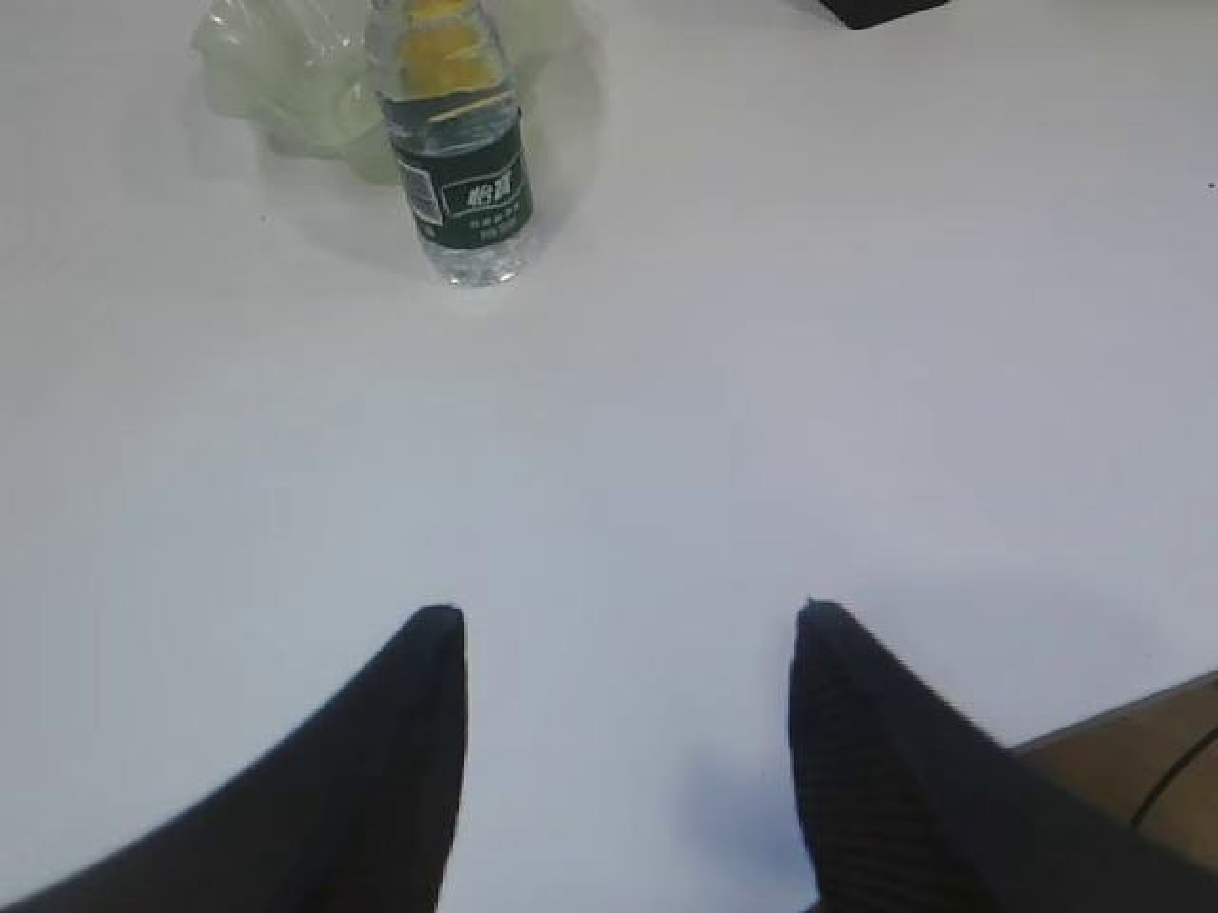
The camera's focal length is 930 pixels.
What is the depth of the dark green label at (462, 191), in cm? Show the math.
Real size ~ 5.6 cm
Opposite edges: (408, 202), (527, 180)
Size in pixels = sqrt((527 - 408)**2 + (202 - 180)**2) = 121 px
Distance from the camera = focal length * real size / size in pixels = 930 * 5.6 / 121 = 43.0 cm
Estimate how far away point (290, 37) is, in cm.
57.3
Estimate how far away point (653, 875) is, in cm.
30.4
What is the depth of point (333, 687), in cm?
34.7
